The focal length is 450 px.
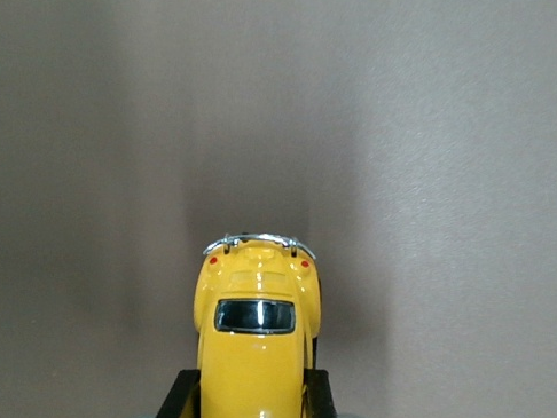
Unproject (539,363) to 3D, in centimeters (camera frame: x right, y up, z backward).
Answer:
(10.7, -6.4, -17.8)

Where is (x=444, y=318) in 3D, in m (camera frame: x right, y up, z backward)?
(0.069, -0.046, -0.182)

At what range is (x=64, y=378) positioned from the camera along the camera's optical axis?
0.669 feet

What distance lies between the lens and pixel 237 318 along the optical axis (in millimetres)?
141

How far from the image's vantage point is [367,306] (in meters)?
0.18

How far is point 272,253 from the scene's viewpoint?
15.2 centimetres

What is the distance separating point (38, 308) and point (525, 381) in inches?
8.51

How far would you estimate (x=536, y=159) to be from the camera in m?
0.17

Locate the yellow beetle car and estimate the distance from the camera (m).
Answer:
[252, 376], 0.138 m

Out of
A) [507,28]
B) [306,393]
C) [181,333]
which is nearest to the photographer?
[306,393]

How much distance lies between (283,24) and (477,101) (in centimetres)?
8.2

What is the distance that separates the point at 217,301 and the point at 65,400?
11.8cm

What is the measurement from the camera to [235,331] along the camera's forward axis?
140 millimetres

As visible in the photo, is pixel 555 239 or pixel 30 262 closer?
pixel 555 239

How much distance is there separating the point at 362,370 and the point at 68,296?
0.14 metres

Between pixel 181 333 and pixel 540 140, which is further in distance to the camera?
pixel 181 333

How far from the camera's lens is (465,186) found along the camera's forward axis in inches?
6.97

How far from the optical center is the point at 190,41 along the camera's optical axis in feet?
0.61
